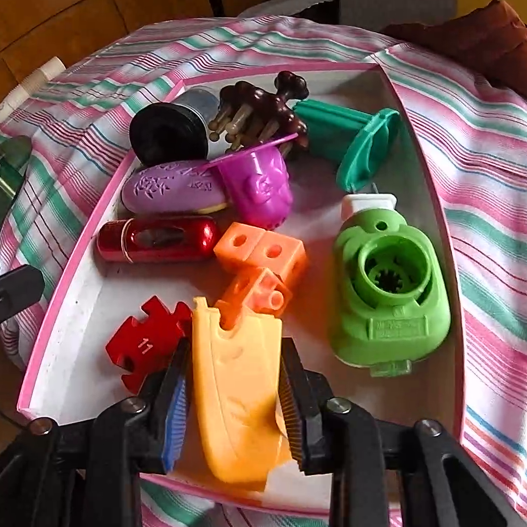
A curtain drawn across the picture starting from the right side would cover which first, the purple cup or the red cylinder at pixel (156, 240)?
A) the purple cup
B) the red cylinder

A

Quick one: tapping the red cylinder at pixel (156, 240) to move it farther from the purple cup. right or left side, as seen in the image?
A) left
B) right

B

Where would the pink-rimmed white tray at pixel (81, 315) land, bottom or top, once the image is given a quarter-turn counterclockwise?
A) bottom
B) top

A

